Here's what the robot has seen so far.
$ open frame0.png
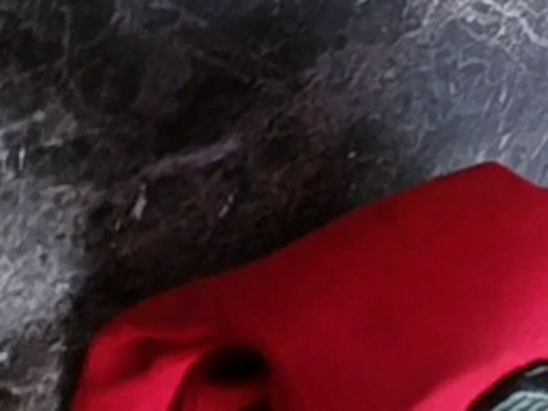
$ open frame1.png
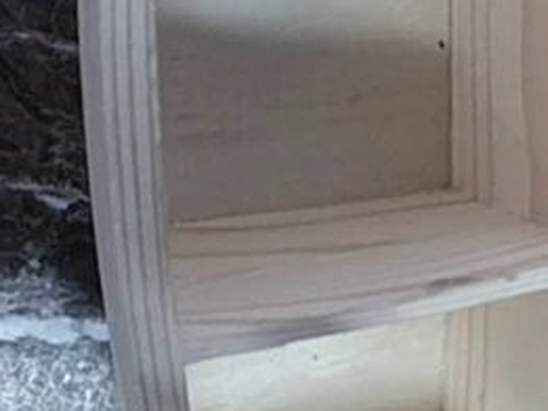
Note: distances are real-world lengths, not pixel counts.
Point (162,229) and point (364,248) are 4.7 cm apart.
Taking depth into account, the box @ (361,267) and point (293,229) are 2.5 cm apart.
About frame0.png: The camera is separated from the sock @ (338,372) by 9.0 cm.
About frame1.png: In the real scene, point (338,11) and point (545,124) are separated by 4.7 cm, point to point.
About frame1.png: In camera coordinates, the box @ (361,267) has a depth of 11.4 cm.
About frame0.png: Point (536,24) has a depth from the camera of 17.4 cm.
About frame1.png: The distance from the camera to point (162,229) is 8.6 cm.
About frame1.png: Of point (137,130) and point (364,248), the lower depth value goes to point (137,130).
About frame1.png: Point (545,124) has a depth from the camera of 12.2 cm.
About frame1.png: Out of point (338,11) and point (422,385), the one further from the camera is point (422,385).
